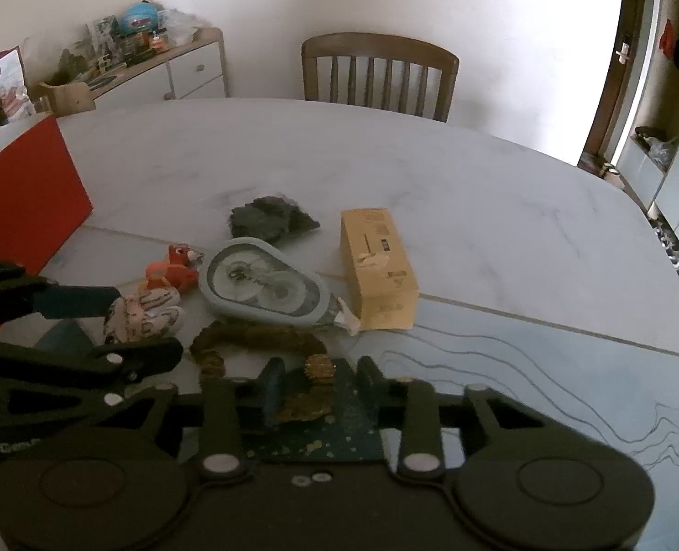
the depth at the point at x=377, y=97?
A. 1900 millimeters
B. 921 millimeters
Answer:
B. 921 millimeters
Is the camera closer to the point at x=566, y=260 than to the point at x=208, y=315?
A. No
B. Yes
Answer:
A. No
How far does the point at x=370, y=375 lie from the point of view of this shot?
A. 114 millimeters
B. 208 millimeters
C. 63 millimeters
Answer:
A. 114 millimeters
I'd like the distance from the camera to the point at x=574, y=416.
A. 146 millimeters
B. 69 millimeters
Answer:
A. 146 millimeters
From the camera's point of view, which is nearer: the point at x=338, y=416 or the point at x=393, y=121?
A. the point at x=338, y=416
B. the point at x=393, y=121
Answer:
A. the point at x=338, y=416
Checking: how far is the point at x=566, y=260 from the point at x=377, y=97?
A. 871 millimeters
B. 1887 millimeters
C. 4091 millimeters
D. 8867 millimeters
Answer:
A. 871 millimeters
